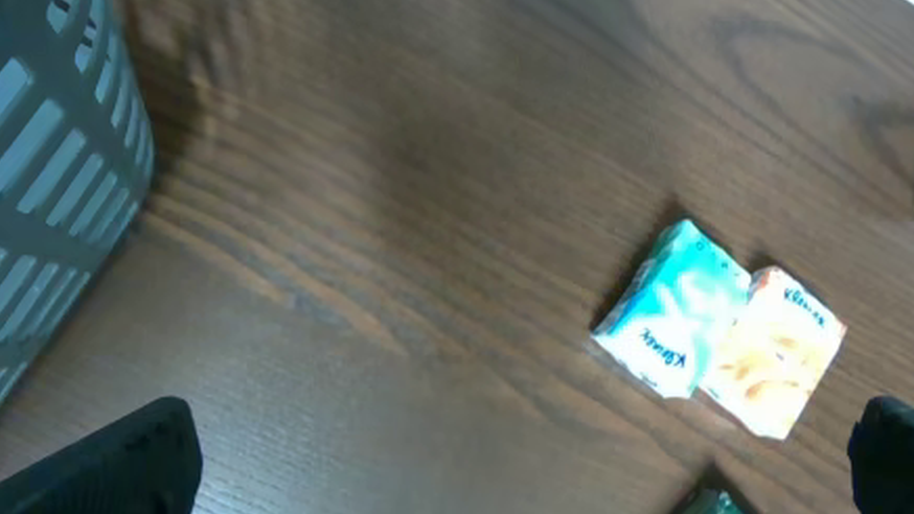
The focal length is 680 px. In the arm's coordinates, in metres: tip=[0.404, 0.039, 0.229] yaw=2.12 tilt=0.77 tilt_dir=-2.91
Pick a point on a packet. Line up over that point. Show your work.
Packet: at (684, 299)
Where the gripper would land: (369, 398)
Error right in the image ≈ 0.146 m
Error up in the image ≈ 0.048 m
Image right, in the arm's axes = (cos(yaw), sin(yaw)) = (cos(2.12), sin(2.12)) = (-0.522, 0.853)
Image up, in the arm's axes = (-sin(yaw), cos(yaw)) = (-0.853, -0.522)
Move = error right * image right + error up * image up = 0.146 * (-0.522, 0.853) + 0.048 * (-0.853, -0.522) = (-0.117, 0.099) m
New position = tip + move = (0.404, 0.039) + (-0.117, 0.099) = (0.287, 0.138) m
Length of the move = sqrt((-0.117)^2 + 0.099^2) = 0.153 m
Lined up before moving (within 0.02 m)? 0.153 >= 0.02, so no
